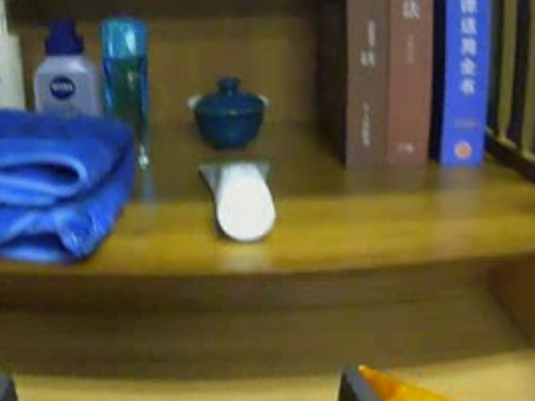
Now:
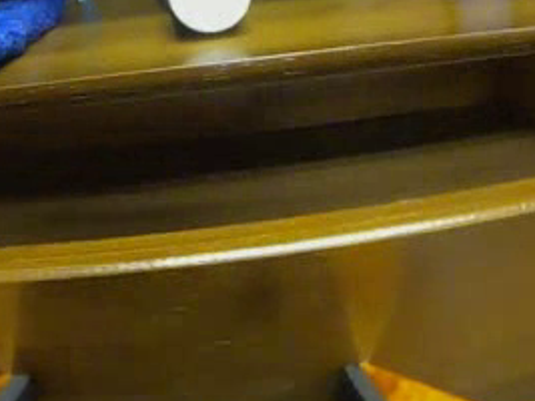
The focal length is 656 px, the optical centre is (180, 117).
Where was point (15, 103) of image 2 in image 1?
[103, 276]
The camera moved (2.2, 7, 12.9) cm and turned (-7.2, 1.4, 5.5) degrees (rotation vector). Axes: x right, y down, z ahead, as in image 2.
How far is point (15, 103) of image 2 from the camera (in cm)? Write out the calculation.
Same point in image 1: (103, 276)
Lens distortion: too large to triangulate
Estimated depth ≈ 24.4 cm
